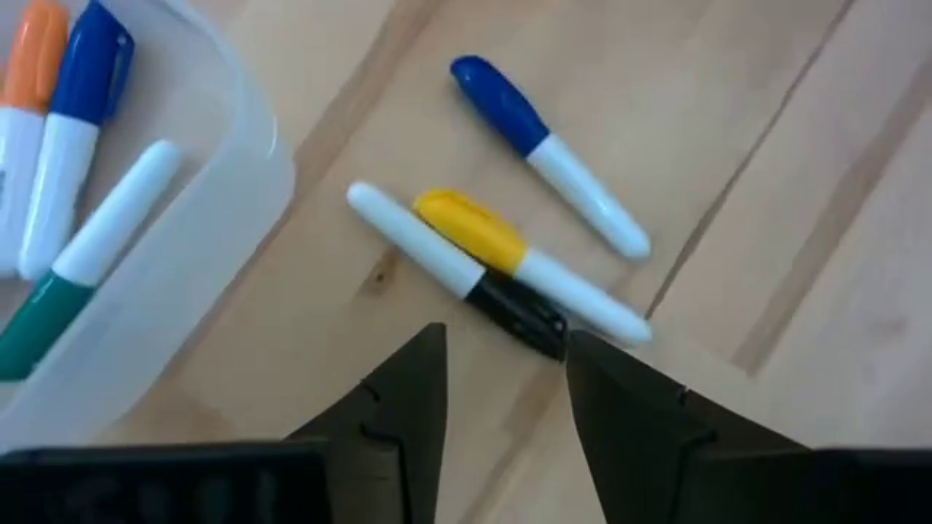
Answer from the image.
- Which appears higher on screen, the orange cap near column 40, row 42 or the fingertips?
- the orange cap near column 40, row 42
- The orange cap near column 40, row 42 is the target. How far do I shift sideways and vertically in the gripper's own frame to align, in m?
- left by 0.141 m / up by 0.071 m
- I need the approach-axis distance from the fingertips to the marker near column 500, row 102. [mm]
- 62 mm
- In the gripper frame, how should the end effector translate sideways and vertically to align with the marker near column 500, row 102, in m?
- left by 0.001 m / up by 0.053 m
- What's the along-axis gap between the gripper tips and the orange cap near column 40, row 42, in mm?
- 59 mm
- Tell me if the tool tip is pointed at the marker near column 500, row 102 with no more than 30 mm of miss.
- no
